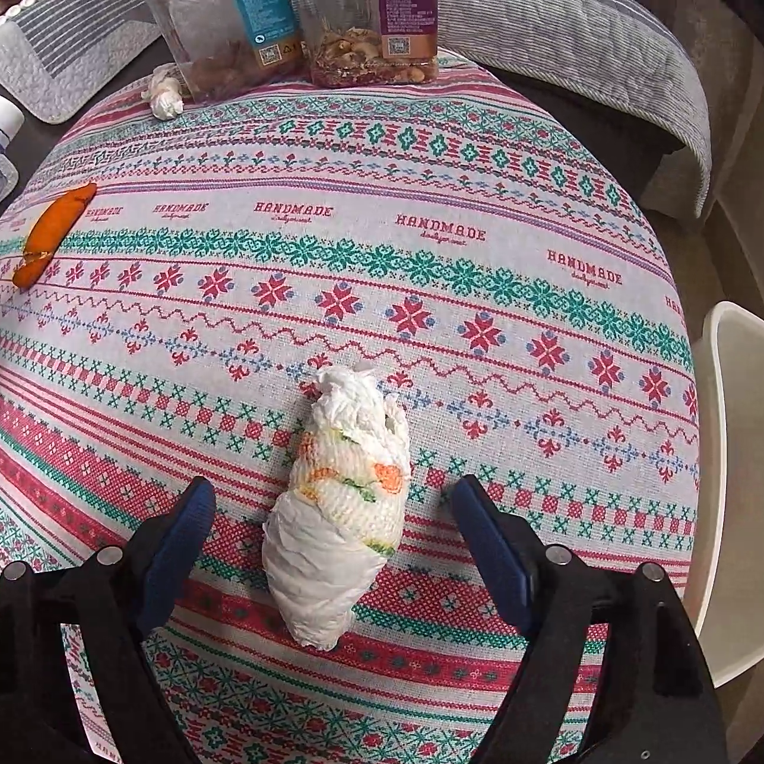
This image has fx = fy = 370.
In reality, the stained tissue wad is 35 millimeters wide.
